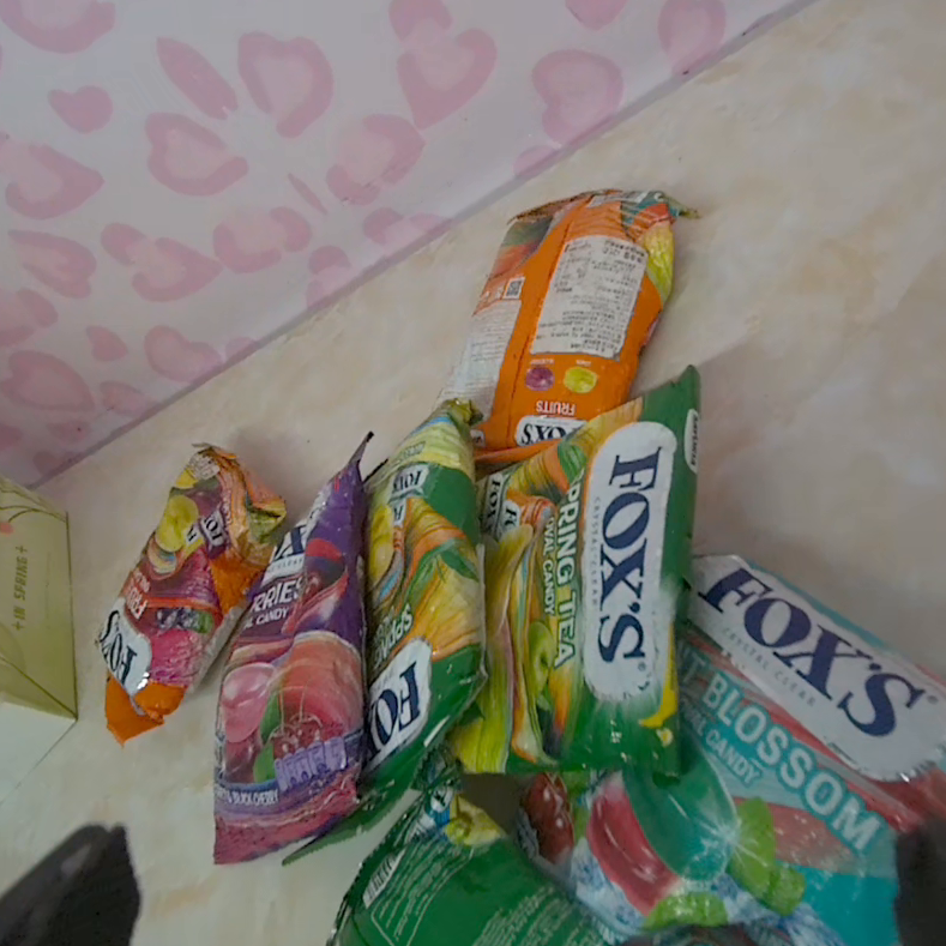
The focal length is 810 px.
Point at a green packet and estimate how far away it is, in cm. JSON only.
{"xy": [590, 510], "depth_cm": 30.0}
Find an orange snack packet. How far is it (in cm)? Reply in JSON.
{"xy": [582, 275], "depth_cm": 38.7}
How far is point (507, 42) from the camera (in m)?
0.495
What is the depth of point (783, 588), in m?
0.273
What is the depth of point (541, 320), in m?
0.394
